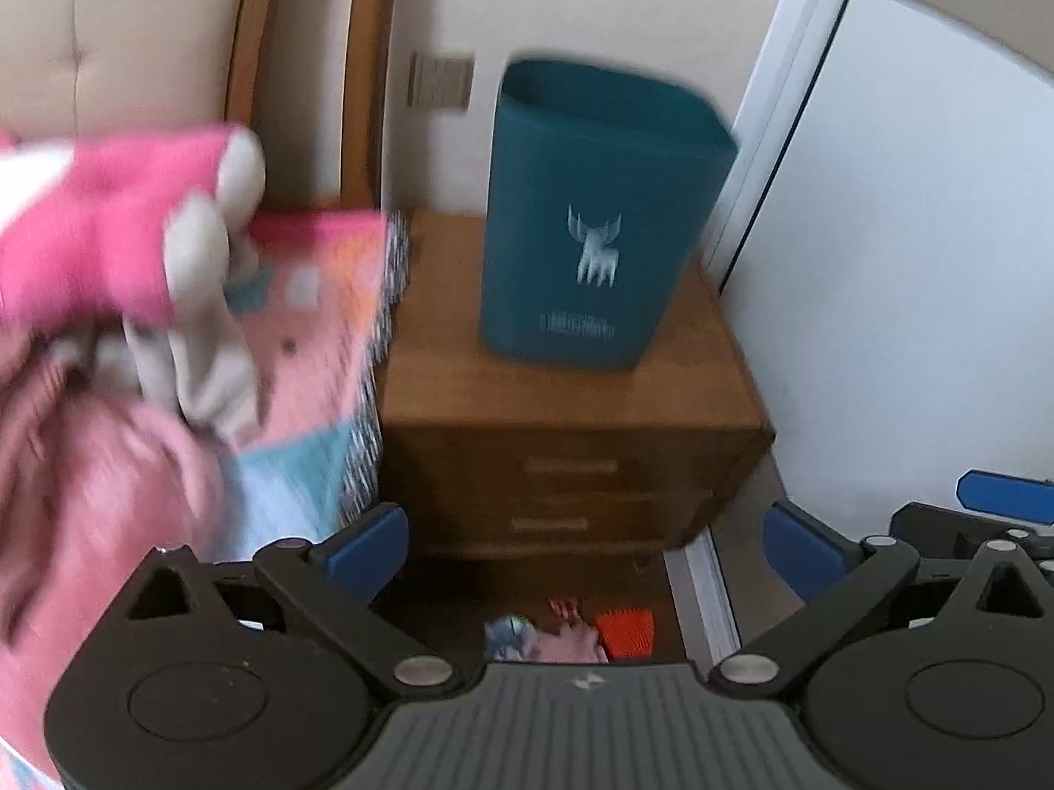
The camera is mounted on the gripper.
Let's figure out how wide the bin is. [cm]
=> 19.8 cm
